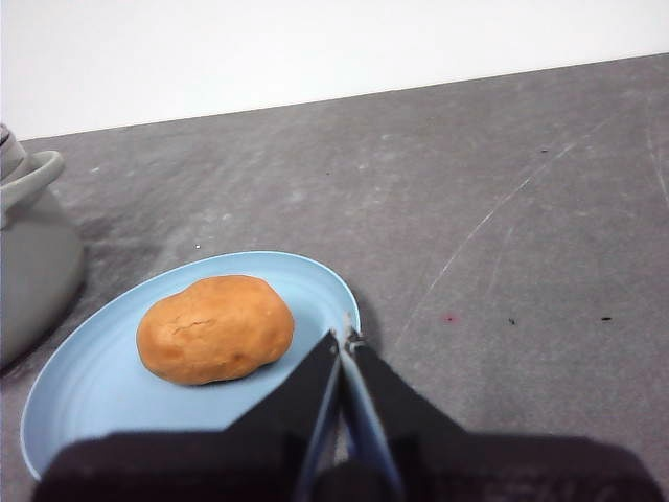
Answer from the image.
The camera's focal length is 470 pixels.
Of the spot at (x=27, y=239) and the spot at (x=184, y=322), the spot at (x=27, y=239) is higher.
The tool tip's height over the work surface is 11.8 centimeters.
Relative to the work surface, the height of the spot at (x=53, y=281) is 4.3 centimeters.
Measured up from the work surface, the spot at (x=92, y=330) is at 2.2 centimeters.
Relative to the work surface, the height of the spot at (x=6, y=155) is 12.9 centimeters.
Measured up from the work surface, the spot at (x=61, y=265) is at 4.7 centimeters.
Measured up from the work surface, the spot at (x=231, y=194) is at 0.0 centimeters.
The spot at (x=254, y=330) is 4.3 centimeters above the work surface.
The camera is 21.3 centimeters above the work surface.
